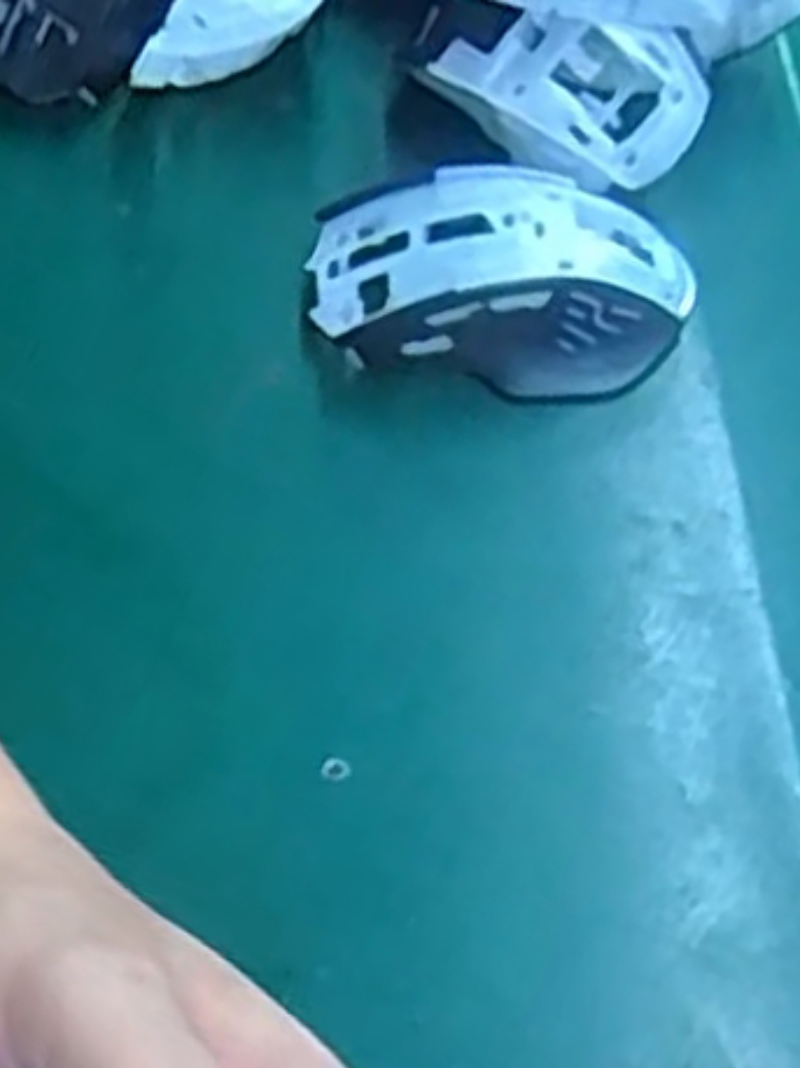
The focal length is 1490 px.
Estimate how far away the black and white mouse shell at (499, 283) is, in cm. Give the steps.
Opposite edges: (315, 237), (687, 322)
Real size ~ 11.4 cm
Apparent size = sqrt((687 - 315)**2 + (322 - 237)**2) = 382 px
Distance from the camera = focal length * real size / apparent size = 1490 * 11.4 / 382 = 44.5 cm
